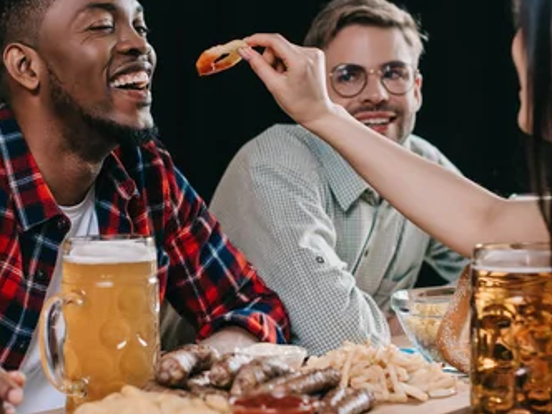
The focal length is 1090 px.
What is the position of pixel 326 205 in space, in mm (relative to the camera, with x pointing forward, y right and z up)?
(2718, 126, 4)

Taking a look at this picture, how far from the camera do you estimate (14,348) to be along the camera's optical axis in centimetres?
196

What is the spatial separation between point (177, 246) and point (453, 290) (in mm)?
670

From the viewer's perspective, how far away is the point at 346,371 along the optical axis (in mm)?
1486

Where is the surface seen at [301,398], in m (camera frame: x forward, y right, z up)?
(1.25, 0.03, -0.22)

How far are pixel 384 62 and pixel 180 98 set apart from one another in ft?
7.61

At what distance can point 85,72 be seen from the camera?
2097mm

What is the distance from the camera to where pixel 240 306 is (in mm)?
2257

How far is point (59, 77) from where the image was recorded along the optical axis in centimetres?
211

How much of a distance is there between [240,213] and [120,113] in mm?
563

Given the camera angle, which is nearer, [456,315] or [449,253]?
[456,315]

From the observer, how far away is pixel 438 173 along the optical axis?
1.59m

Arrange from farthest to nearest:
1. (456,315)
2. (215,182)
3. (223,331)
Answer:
(215,182), (223,331), (456,315)

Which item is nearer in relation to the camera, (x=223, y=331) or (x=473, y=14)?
(x=223, y=331)

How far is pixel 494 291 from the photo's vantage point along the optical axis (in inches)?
49.5

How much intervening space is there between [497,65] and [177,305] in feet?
7.63

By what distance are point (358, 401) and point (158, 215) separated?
100cm

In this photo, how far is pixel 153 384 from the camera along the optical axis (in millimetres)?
1544

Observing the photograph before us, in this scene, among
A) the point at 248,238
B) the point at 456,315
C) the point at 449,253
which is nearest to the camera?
the point at 456,315

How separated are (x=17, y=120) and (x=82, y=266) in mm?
802

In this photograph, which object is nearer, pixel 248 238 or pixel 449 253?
pixel 248 238

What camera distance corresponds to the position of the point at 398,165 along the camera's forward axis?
63.0 inches

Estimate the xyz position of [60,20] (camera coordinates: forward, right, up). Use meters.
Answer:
(2.11, -0.42, 0.36)
